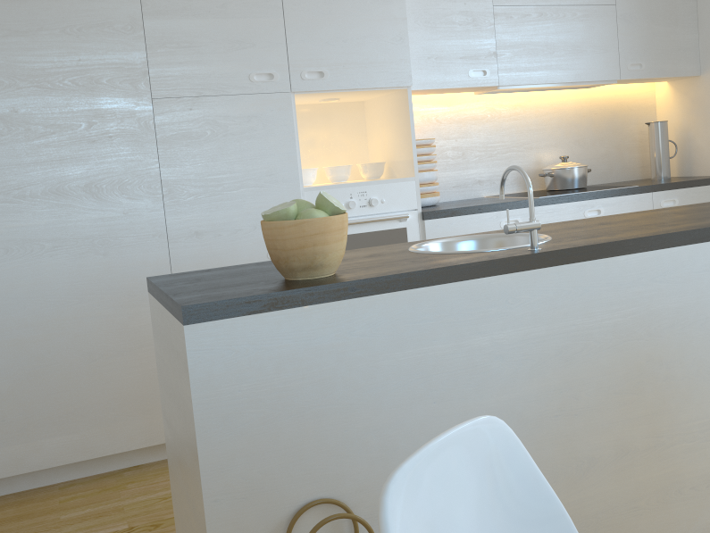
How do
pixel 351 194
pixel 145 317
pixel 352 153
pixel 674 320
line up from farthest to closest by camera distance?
pixel 352 153 > pixel 351 194 > pixel 145 317 > pixel 674 320

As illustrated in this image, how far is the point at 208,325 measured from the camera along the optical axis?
1636mm

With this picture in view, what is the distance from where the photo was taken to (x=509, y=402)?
6.28ft

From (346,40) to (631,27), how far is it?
1831mm

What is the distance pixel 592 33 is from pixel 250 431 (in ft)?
11.3

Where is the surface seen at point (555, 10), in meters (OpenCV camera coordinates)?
(1.09, -1.39, 4.19)

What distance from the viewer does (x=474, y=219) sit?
3884 millimetres

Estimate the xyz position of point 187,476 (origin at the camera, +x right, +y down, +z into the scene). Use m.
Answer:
(-0.38, 0.48, 1.85)

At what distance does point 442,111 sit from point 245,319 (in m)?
3.02

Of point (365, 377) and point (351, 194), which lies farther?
point (351, 194)

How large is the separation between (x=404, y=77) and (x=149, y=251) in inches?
55.5

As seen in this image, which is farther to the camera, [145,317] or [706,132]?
[706,132]

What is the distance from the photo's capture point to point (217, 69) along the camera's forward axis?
3.37 metres

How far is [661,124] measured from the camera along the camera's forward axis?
468 cm

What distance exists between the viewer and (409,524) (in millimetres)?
790

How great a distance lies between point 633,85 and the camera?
16.0ft

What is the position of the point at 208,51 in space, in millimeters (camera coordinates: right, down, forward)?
(-622, -916, 3353)

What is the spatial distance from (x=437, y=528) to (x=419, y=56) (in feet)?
11.1

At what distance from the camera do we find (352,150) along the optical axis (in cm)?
424

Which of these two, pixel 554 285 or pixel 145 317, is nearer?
pixel 554 285

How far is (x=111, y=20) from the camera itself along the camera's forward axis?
320 centimetres

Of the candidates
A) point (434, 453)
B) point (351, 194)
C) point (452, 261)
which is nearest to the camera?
point (434, 453)

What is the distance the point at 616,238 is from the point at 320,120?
2.40m
